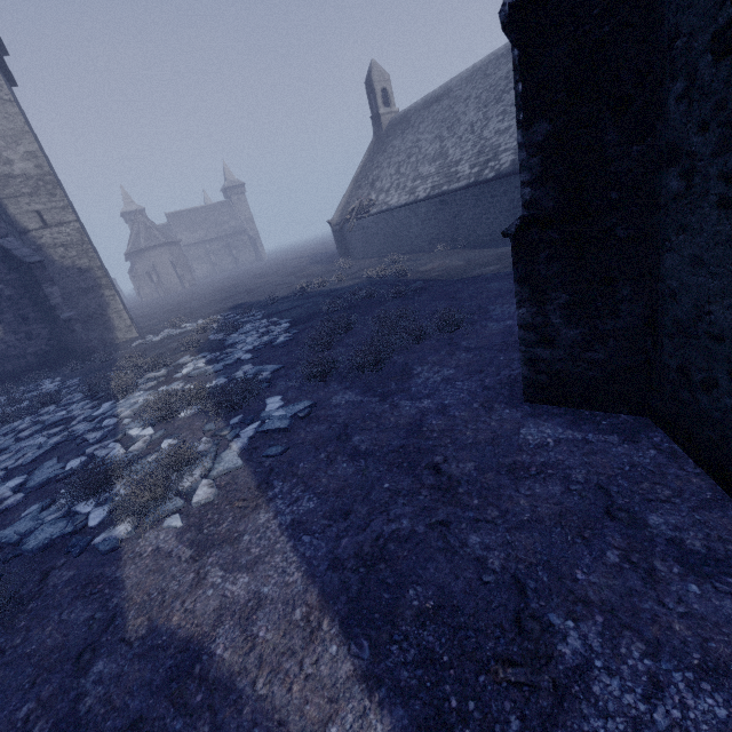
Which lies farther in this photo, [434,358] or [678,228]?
[434,358]

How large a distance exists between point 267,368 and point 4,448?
21.6 feet

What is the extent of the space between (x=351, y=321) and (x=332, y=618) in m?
7.91

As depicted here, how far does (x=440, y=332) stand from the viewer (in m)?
7.73

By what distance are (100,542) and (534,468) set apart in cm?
517

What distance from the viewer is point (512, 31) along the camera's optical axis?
3248 millimetres

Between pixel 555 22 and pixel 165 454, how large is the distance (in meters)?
6.86

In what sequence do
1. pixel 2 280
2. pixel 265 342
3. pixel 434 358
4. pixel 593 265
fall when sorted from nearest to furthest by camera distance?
pixel 593 265 < pixel 434 358 < pixel 265 342 < pixel 2 280

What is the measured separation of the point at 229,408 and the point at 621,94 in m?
6.97

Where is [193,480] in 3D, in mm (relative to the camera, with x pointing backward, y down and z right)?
(-5133, 1612, -2414)

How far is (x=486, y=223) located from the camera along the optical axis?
17672 mm

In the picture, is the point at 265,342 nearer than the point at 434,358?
No

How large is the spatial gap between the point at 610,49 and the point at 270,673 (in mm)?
5458

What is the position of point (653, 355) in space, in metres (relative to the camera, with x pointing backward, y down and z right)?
(-3.65, -0.11, 2.87)

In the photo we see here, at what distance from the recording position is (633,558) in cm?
270

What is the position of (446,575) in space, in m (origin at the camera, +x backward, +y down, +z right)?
(-2.96, 1.70, 0.65)

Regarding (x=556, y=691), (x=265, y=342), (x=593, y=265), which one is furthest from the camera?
(x=265, y=342)

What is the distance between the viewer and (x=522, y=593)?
8.81 feet

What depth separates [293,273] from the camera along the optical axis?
31.5 metres

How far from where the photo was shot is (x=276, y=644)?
2822 mm

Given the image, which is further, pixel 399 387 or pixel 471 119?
pixel 471 119

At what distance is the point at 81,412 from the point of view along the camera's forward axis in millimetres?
9734

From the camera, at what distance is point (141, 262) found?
55406 millimetres
